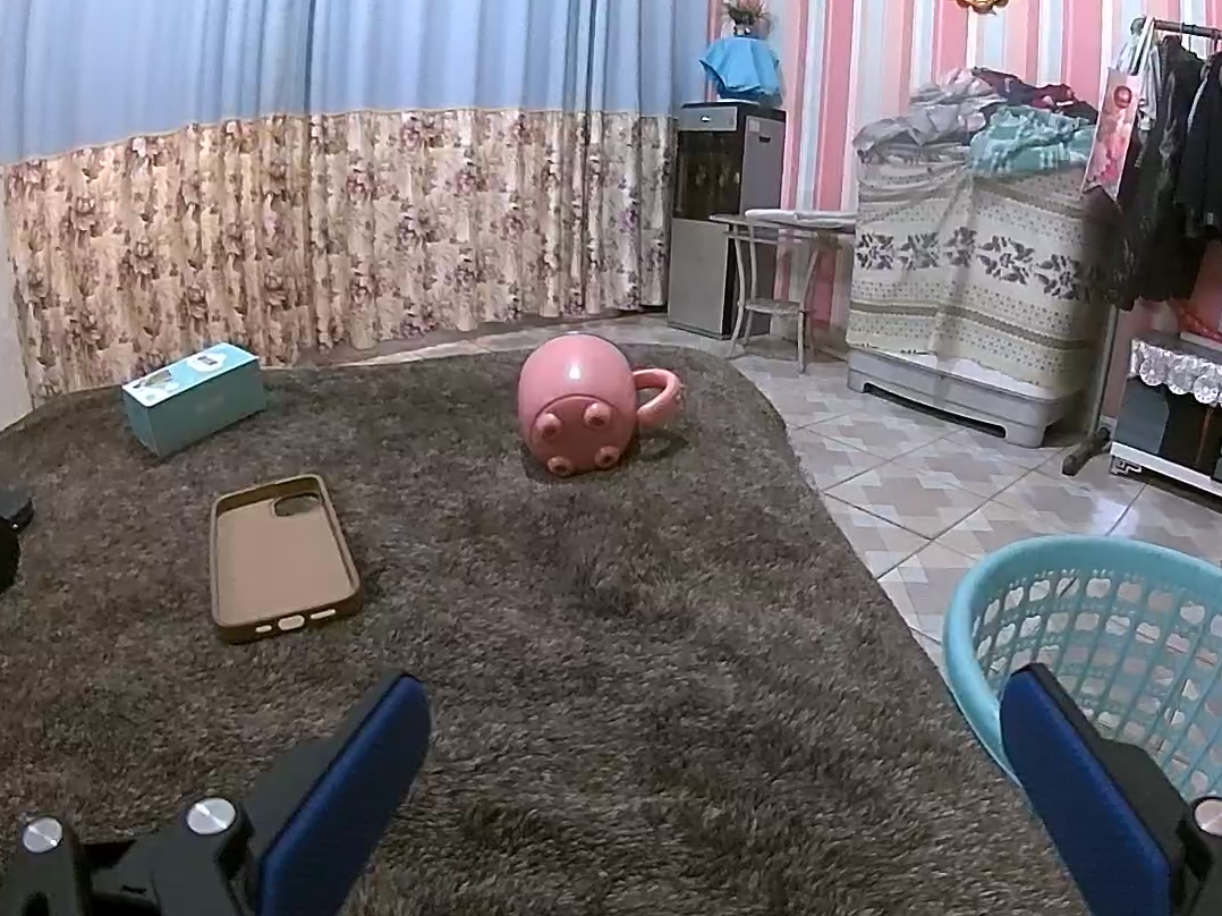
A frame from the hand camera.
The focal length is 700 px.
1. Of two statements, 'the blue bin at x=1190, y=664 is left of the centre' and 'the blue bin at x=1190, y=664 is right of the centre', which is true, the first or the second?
the second
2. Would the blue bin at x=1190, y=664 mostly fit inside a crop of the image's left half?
no
